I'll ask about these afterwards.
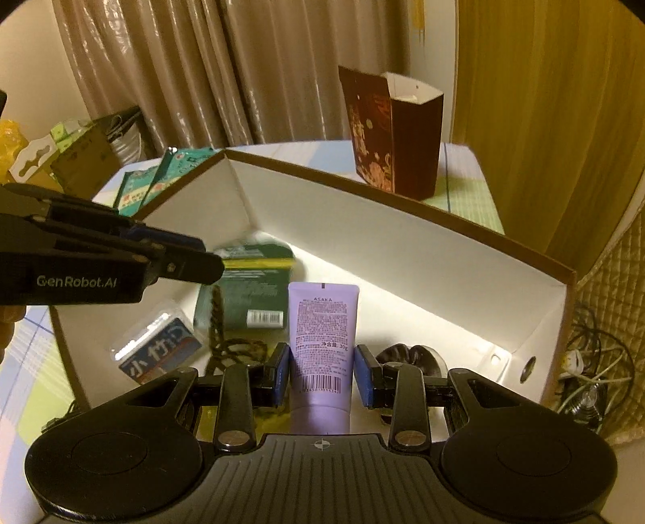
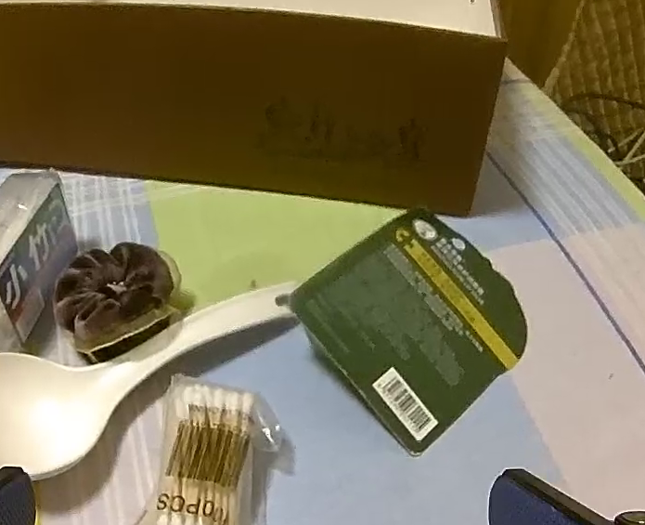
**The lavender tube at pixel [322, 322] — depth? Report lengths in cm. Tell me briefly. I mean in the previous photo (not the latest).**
About 14.5 centimeters from the camera.

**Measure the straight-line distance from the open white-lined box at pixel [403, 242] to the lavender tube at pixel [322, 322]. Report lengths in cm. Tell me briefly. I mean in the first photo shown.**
roughly 11.2 centimeters

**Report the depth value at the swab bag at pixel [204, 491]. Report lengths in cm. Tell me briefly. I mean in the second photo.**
I'd estimate 24.3 centimeters.

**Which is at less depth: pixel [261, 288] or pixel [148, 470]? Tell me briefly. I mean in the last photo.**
The nearer one is pixel [148, 470].

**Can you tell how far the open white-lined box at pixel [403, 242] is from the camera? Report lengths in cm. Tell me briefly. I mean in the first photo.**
Roughly 22.4 centimeters.

